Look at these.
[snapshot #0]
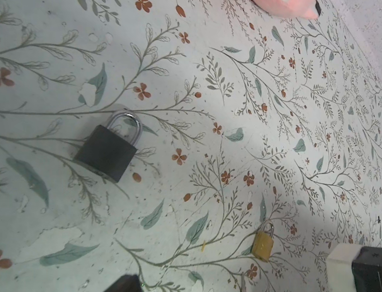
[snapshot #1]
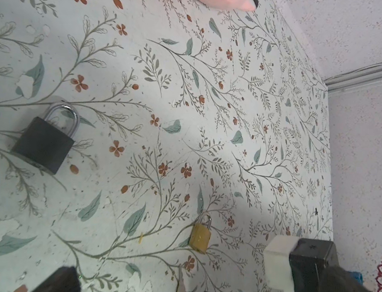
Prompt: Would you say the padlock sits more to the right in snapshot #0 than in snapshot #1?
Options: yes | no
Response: yes

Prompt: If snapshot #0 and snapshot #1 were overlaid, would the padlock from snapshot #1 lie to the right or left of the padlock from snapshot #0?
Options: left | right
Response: left

